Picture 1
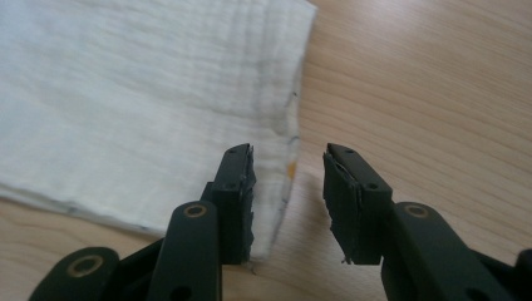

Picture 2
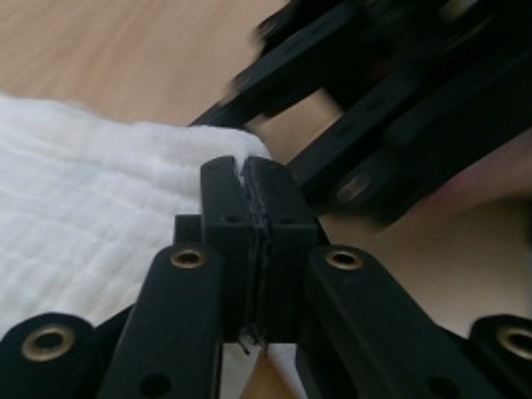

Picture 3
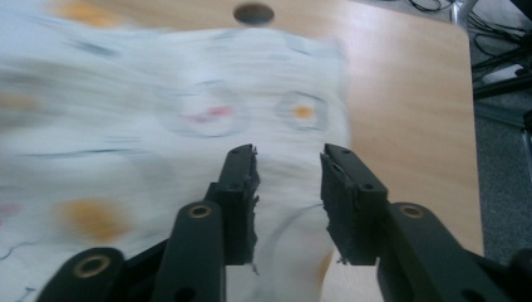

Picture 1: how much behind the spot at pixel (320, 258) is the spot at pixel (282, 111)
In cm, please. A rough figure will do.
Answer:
3
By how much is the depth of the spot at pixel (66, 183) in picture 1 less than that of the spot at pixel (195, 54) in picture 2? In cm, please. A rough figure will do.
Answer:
12
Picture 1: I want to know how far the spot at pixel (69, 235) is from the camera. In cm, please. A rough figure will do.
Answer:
11
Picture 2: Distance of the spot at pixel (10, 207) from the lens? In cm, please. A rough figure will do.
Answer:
16
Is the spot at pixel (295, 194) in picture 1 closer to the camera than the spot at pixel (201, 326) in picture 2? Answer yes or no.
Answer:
No
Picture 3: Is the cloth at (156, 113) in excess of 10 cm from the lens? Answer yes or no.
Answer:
Yes
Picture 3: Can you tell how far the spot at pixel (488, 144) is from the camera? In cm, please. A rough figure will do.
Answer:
115
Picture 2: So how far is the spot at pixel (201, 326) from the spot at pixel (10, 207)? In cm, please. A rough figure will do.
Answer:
13
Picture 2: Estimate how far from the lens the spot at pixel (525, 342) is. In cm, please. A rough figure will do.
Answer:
7
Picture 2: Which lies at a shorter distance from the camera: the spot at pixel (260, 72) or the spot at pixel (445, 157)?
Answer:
spot at pixel (445, 157)
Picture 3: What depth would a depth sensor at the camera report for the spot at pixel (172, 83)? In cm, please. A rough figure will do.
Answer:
24
